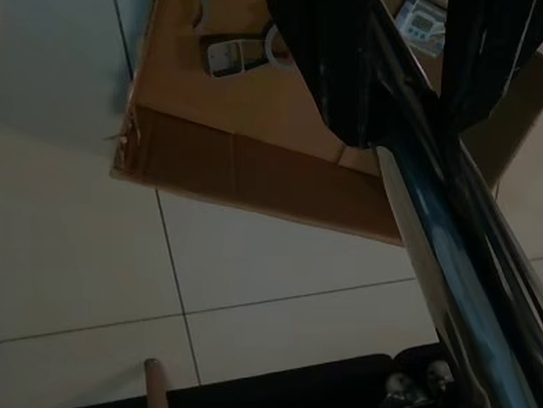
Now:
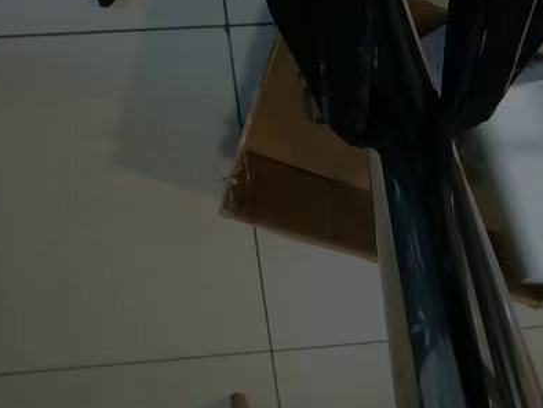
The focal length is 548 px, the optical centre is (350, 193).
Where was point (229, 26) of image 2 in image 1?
out of view
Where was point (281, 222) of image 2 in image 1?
[180, 182]
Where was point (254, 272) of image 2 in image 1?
[158, 235]
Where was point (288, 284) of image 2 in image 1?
[196, 245]
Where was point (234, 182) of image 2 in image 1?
[124, 141]
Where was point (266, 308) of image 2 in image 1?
[174, 271]
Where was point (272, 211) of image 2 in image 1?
[169, 171]
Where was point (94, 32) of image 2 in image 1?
out of view
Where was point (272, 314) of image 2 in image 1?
[181, 277]
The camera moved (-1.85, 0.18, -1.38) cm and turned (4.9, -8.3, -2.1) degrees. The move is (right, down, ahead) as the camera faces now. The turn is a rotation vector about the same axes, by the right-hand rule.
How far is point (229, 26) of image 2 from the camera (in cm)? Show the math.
Match in image 1: out of view, so can't triangulate
Depth by eye ~ 67.6 cm
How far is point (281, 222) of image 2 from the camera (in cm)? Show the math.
Match in image 1: (180, 182)
Lens distortion: small
With the camera's turn undone = (180, 182) rotated by (-4.9, 8.3, 2.1) degrees = (263, 224)
Shift in x = 263 - 281 = -18 px
Pixels from centre = 263 - 350 = -87 px
Depth = (focal length * move right - pixels from centre * move ahead) / shift = (548 * (-1.85) - (-87) * (-1.38)) / (-18) = (-1013.8 - 120.06) / (-18) = -1133.86 / (-18) = 63.0 cm
